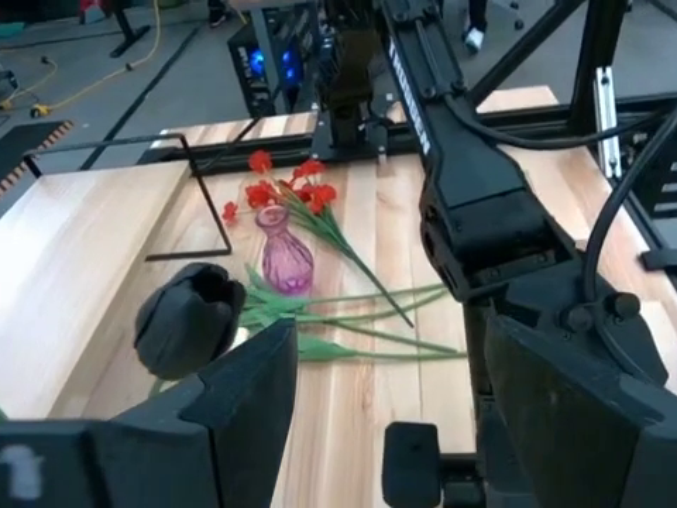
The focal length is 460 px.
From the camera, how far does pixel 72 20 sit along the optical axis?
5031 mm

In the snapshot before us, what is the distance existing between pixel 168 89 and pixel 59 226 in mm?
3215

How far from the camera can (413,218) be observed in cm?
62.4

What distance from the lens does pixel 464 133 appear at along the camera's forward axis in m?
0.282

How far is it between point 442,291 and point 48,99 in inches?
156.15

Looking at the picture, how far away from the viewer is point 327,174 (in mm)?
737

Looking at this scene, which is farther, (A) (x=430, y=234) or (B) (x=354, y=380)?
(B) (x=354, y=380)

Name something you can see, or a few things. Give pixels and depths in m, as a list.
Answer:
- black tulip [189, 323]: 0.148 m

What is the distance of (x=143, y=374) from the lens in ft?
1.661

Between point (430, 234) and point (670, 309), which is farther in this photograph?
point (670, 309)

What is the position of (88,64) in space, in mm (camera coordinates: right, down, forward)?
(-2146, -1630, 3979)

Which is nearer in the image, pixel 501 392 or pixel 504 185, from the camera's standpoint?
pixel 501 392

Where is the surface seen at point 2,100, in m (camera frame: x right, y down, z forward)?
(-2.595, -1.183, 3.594)

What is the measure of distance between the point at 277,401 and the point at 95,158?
9.794 feet

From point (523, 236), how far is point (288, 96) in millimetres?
2164

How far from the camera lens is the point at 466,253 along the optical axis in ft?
0.829

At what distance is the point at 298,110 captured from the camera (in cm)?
236.9

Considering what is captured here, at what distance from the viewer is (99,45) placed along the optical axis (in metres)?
4.297
